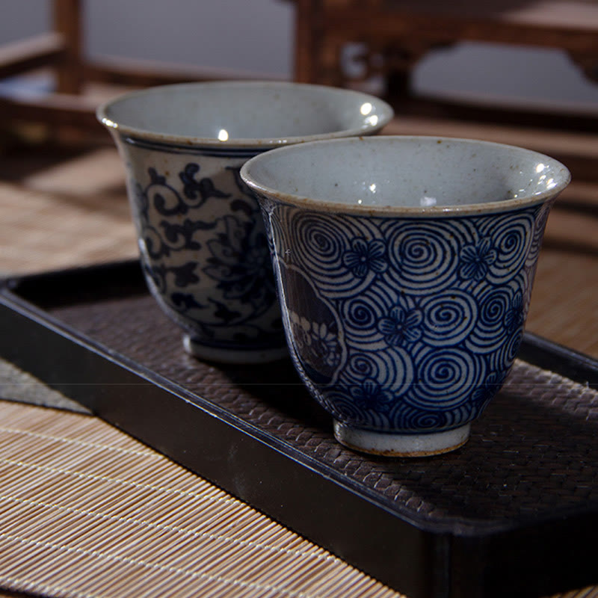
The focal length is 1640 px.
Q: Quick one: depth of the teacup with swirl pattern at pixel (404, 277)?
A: 36.3 cm
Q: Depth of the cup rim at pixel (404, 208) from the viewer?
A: 35.3 cm
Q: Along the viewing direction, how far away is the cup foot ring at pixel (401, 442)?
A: 38.8 cm
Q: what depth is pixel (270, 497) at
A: 38.2 cm
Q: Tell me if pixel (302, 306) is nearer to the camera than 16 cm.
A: no
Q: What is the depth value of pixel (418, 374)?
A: 37.4 cm
